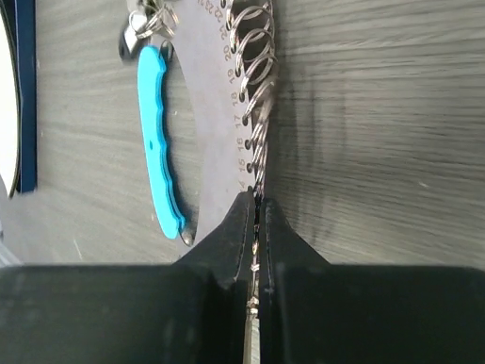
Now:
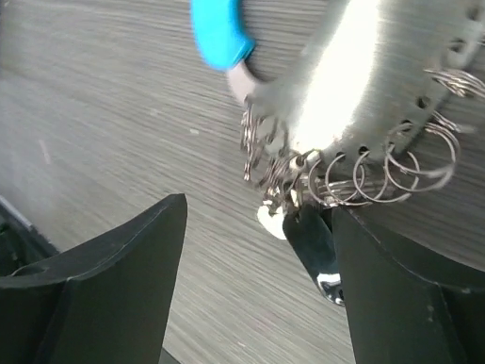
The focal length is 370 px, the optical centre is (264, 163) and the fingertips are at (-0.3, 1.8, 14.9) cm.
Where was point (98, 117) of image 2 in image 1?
[113, 221]
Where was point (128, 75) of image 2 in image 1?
[131, 188]
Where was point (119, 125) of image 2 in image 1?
[129, 227]
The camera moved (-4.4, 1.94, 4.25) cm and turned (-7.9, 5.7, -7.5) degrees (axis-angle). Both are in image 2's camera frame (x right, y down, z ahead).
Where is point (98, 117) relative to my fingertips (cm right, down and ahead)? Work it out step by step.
Same point in image 1: (113, 221)
Lens distortion: small
Without the rotation = (113, 221) rotated by (7.9, -5.7, 7.5) degrees = (66, 148)
Shift in x = 66 - 98 = -32 px
Pixels from centre = 66 - 264 = -198 px
Depth = (focal length × move right - pixels from centre × move ahead) / shift = (370 × (-4.4) - (-198) × 4.25) / (-32) = (-1628 - (-841.5)) / (-32) = -786.5 / (-32) = 24.6 cm
Right of the camera = (x - centre x) × depth / focal length = (98 - 264) × 24.6 / 370 = -11.0 cm
Down from the camera = (y - centre y) × depth / focal length = (117 - 163) × 24.6 / 370 = -3.1 cm
Offset = (right, down, depth) - fingertips = (-11.0, -3.1, 24.6) - (-0.3, 1.8, 14.9) = (-10.7, -4.9, 9.7) cm
Is that point where the fingertips would close? no
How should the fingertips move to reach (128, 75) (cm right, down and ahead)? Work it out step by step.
Same point in image 1: (131, 188)
Lens distortion: small
Without the rotation = (131, 188) rotated by (7.9, -5.7, 7.5) degrees = (88, 116)
Shift in y = 116 - 75 = 41 px
Pixels from centre = 116 - 163 = -47 px
Depth = (focal length × move down - pixels from centre × move ahead) / shift = (370 × 1.94 - (-47) × 4.25) / 41 = (717.8 - (-199.75)) / 41 = 917.55 / 41 = 22.4 cm
Right of the camera = (x - centre x) × depth / focal length = (128 - 264) × 22.4 / 370 = -8.2 cm
Down from the camera = (y - centre y) × depth / focal length = (75 - 163) × 22.4 / 370 = -5.3 cm
Offset = (right, down, depth) - fingertips = (-8.2, -5.3, 22.4) - (-0.3, 1.8, 14.9) = (-7.9, -7.1, 7.5) cm
Is that point where the fingertips would close? no
